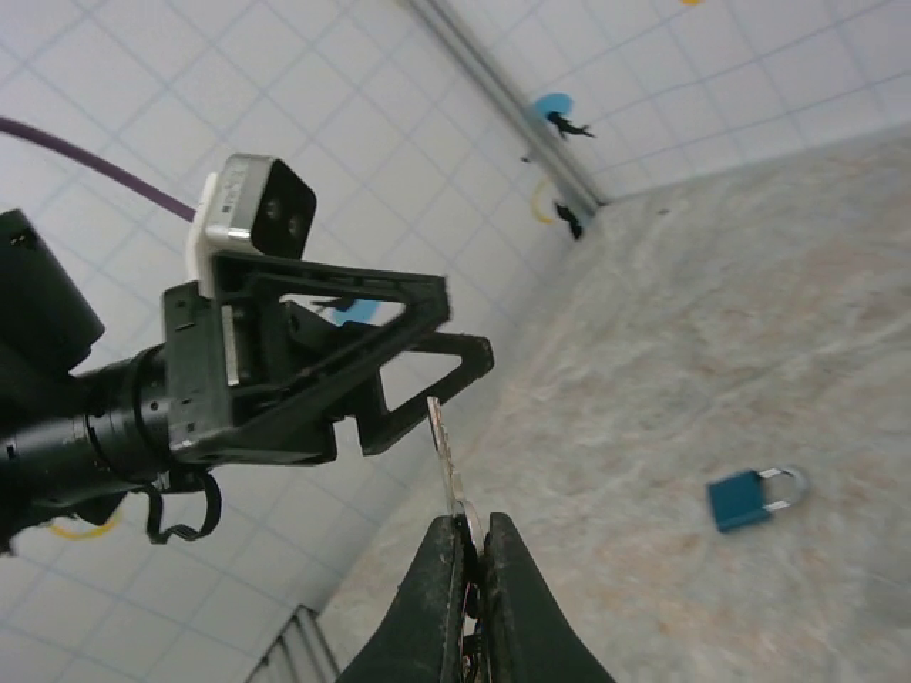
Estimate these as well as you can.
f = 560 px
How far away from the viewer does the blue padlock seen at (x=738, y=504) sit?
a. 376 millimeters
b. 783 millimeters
a

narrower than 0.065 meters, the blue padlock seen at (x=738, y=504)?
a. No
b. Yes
b

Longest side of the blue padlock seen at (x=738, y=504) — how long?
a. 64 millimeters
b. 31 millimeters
a

